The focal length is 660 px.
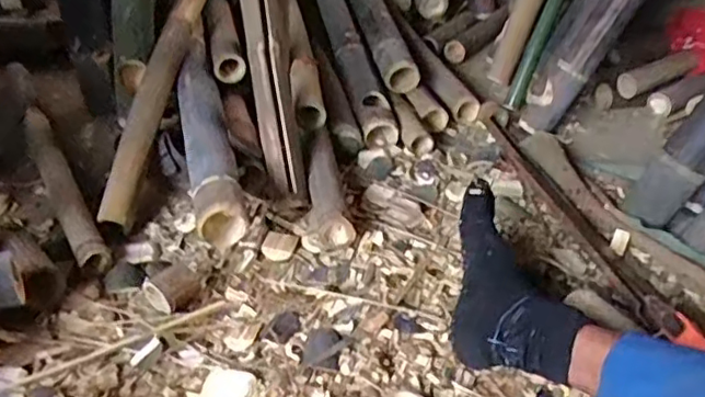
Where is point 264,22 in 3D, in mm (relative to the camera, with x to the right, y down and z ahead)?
(-127, -253, 956)

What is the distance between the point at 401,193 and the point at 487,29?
2.304ft

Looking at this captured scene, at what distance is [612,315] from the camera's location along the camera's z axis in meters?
0.746

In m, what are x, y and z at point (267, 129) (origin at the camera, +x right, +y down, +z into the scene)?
(-0.123, -0.099, 0.966)

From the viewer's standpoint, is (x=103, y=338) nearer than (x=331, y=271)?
Yes

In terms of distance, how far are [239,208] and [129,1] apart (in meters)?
0.434

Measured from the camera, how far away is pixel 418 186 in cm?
102.3

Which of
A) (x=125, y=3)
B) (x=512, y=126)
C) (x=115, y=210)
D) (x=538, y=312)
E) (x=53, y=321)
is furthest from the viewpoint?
(x=512, y=126)

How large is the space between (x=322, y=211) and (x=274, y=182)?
0.088 meters

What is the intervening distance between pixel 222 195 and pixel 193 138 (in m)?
0.150

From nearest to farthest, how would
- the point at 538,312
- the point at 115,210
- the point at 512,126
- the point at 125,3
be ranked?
the point at 538,312 < the point at 115,210 < the point at 125,3 < the point at 512,126

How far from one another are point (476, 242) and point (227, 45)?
0.595 meters

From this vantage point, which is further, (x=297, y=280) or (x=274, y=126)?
(x=274, y=126)

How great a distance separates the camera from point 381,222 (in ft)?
3.089

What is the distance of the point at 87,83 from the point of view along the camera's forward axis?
1.172 m

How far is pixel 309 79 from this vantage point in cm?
109.0

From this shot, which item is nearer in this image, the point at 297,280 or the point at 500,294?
the point at 500,294

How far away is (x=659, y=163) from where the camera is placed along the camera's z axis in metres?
0.914

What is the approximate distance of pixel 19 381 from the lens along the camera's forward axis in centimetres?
71.1

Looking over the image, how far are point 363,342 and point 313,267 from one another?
147mm

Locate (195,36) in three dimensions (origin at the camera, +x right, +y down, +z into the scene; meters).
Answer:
(-0.273, -0.280, 1.153)

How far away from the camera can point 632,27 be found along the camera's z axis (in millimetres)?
1213

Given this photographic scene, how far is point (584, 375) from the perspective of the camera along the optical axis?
0.658 metres
